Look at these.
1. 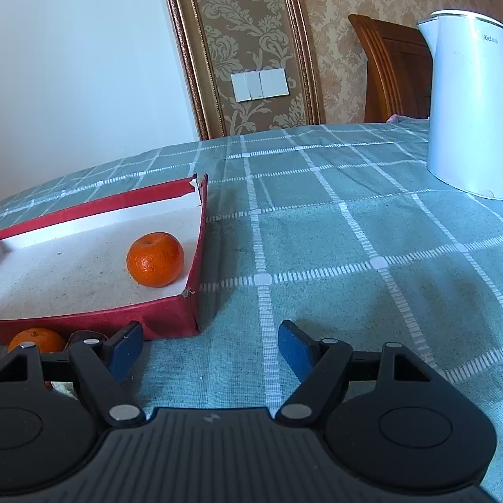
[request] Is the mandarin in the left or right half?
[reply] Left
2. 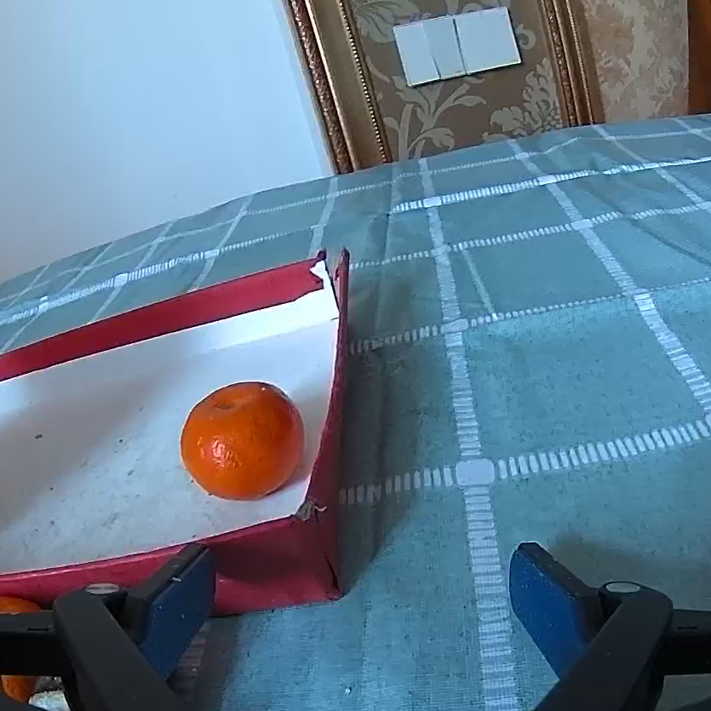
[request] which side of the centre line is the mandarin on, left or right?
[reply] Left
